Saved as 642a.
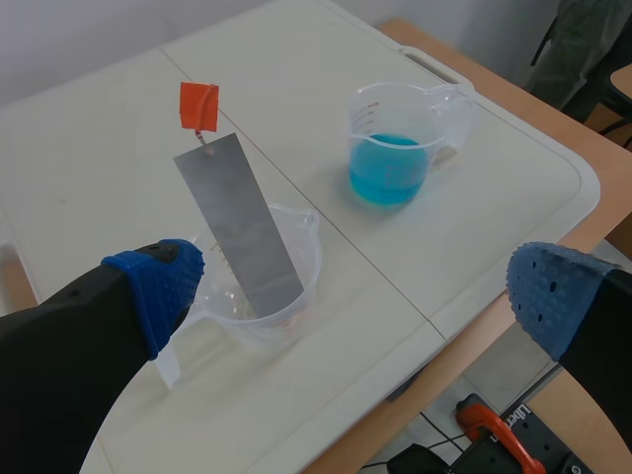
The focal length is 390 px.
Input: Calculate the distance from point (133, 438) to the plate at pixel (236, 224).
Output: The distance is about 6.7 in.
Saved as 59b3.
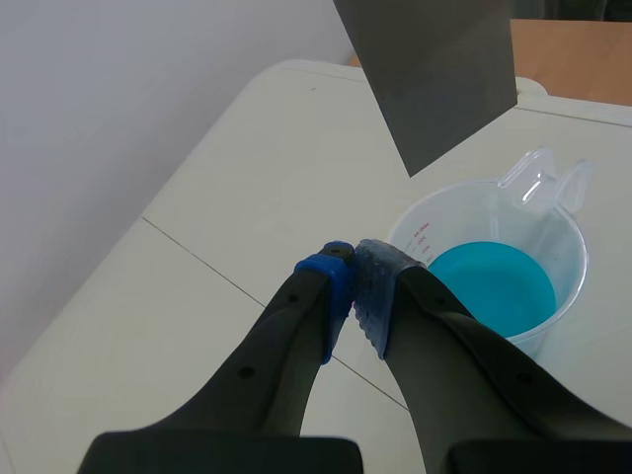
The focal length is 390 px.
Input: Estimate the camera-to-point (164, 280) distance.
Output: Point (164, 280) sits about 15.5 in away.
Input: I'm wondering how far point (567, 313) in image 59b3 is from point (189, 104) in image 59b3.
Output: Estimated: 22.5 in.
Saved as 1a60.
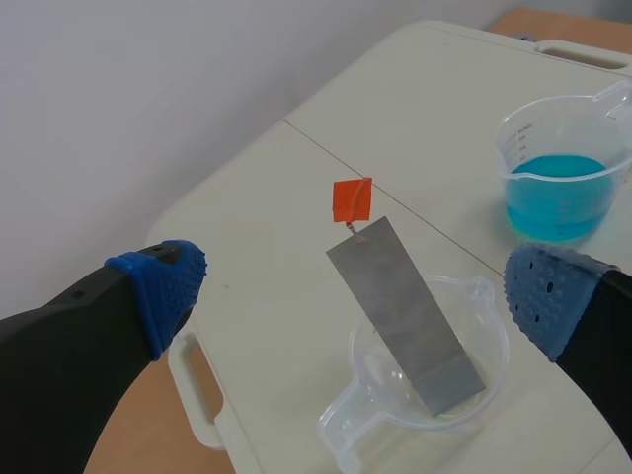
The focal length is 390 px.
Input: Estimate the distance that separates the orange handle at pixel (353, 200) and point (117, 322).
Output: Straight line: 5.9 in.
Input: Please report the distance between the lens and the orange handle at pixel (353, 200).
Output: Depth: 8.3 in.
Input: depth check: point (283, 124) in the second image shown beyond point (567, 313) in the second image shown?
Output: Yes
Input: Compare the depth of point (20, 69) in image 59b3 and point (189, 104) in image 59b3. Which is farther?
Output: Point (189, 104) in image 59b3 is deeper.
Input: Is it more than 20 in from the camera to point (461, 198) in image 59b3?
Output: No
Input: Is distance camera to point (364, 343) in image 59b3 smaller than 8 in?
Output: No
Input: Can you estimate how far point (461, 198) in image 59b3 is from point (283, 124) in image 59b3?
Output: Close to 10.6 in.
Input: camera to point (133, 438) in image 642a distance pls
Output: Somewhere near 10.8 in.
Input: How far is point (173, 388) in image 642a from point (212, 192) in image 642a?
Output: Best guess: 6.0 in.
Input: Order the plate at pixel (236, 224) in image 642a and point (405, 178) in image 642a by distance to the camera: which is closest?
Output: The nearer one is the plate at pixel (236, 224) in image 642a.
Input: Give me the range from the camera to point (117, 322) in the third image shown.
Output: About 3.2 in.
